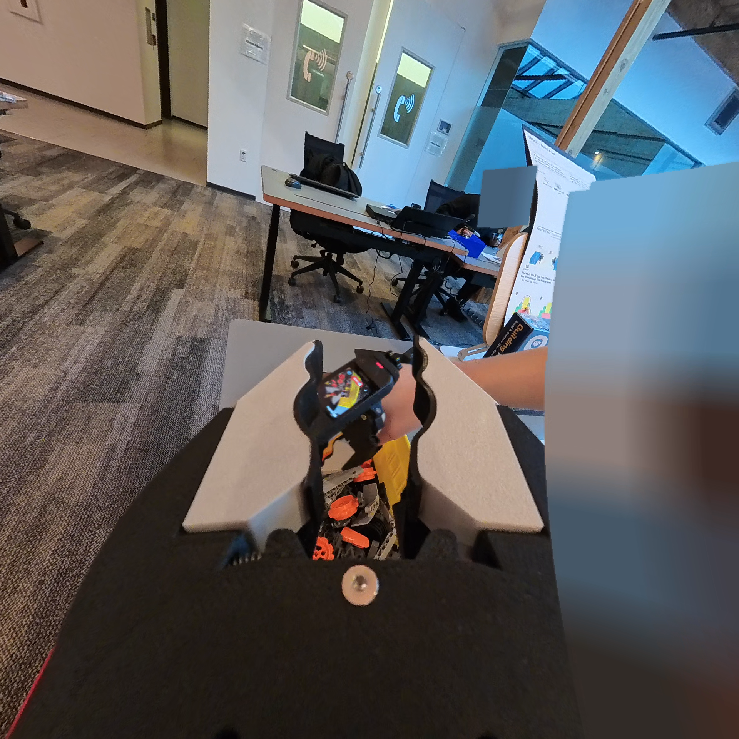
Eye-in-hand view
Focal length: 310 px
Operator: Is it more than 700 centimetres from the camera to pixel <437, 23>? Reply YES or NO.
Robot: NO
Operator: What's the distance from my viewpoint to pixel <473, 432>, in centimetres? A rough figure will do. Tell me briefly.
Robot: From the viewpoint of this photo, pixel <473, 432> is 8 centimetres away.
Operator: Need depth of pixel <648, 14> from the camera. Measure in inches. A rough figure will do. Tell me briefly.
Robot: Pixel <648, 14> is at a depth of 90 inches.
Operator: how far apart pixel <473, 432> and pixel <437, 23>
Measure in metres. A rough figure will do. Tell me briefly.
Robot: The actual distance between pixel <473, 432> and pixel <437, 23> is close to 5.12 metres.
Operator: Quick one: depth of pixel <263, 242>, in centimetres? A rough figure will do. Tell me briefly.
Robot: Relative to the camera, pixel <263, 242> sits at a depth of 301 centimetres.
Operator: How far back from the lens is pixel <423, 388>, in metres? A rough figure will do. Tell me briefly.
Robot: Pixel <423, 388> appears at a camera distance of 0.10 metres.
